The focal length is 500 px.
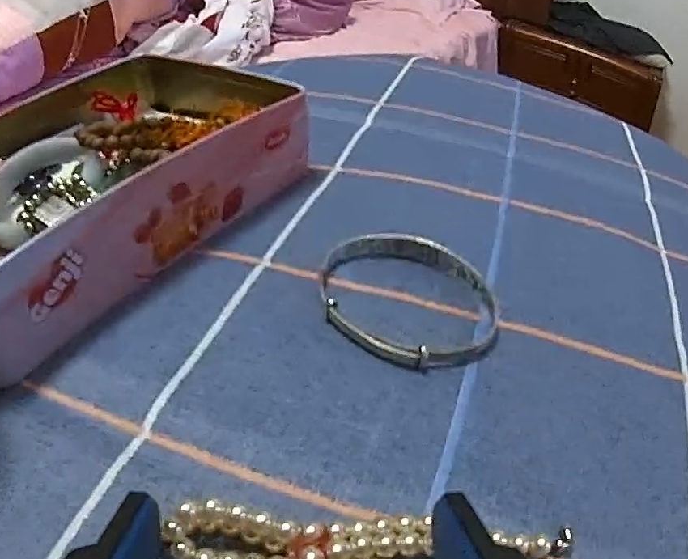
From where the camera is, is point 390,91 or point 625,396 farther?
point 390,91

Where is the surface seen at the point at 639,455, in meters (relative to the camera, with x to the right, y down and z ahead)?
(0.104, 0.054, 0.141)

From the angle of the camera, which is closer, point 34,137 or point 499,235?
point 499,235

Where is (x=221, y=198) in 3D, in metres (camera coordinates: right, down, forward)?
(-0.054, -0.038, 0.220)

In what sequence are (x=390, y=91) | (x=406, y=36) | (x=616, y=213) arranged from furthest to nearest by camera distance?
(x=406, y=36) → (x=390, y=91) → (x=616, y=213)

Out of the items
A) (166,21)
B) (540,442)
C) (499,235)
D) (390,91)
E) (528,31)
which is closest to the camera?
(540,442)

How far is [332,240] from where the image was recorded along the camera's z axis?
0.222m

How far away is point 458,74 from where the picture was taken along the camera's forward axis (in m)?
0.389

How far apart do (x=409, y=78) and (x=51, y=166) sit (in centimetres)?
26.6

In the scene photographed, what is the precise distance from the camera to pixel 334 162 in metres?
0.277

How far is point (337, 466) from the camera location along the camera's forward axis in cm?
13.8

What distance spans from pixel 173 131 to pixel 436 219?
0.455 feet

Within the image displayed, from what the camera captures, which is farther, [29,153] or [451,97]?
[451,97]

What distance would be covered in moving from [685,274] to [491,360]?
13.8 centimetres

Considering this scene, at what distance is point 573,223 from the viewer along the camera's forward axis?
241mm

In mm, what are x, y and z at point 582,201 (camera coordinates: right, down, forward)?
(134, -49, 257)

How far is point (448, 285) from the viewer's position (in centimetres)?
20.2

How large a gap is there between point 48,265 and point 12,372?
44 millimetres

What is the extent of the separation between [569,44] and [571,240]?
144.4 cm

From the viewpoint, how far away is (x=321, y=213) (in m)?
0.238

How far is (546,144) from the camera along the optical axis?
30.6 cm

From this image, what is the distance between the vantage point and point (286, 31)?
3.434ft

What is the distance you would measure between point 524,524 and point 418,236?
0.447ft
